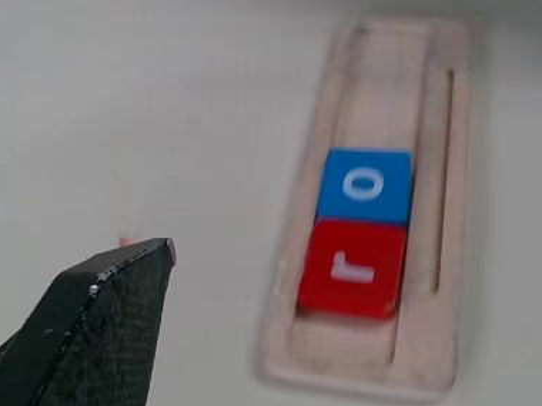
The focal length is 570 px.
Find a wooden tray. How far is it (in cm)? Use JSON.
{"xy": [390, 87], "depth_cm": 22.7}
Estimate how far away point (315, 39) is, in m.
0.24
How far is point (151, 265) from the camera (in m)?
0.09
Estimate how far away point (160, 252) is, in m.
0.10
